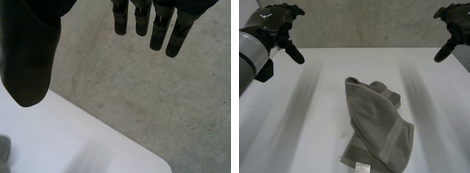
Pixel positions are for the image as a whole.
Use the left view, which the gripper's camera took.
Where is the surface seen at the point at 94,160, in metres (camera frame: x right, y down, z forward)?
(-0.066, 0.248, 0.468)

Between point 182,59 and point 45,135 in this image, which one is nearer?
point 45,135

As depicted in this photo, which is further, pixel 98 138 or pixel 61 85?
pixel 61 85

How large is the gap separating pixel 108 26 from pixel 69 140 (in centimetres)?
51.7

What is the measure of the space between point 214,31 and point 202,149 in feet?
1.747

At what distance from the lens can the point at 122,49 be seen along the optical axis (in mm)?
672

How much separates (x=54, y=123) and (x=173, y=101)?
1.720ft

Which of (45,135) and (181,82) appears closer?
(45,135)

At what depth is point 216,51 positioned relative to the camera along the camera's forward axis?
59.6 centimetres

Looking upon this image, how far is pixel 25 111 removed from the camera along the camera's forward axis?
0.538m

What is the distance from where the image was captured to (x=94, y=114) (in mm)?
745

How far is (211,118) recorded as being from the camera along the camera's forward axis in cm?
63.8

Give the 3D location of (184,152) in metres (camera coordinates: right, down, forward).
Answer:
(0.339, 0.326, 0.685)

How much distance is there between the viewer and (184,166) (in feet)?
2.281

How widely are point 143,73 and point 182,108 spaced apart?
0.794ft

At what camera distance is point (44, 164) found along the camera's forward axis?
39.5 centimetres

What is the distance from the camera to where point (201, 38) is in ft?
1.972
